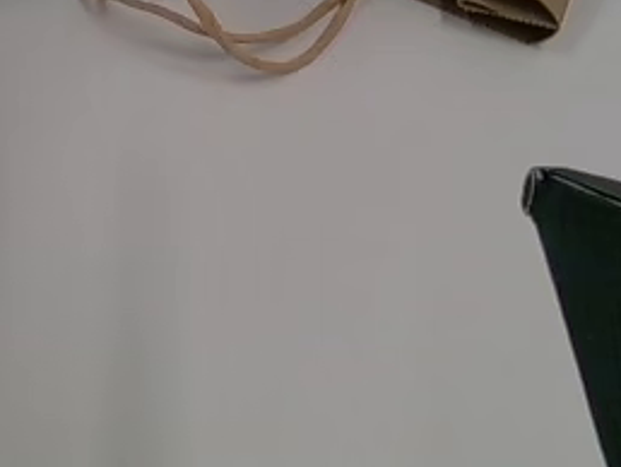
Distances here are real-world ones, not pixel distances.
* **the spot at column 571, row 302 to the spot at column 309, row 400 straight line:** 145 millimeters
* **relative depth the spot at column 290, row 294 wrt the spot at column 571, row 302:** 158 millimeters
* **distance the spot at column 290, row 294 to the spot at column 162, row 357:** 40 millimeters
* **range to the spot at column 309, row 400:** 242 millimeters
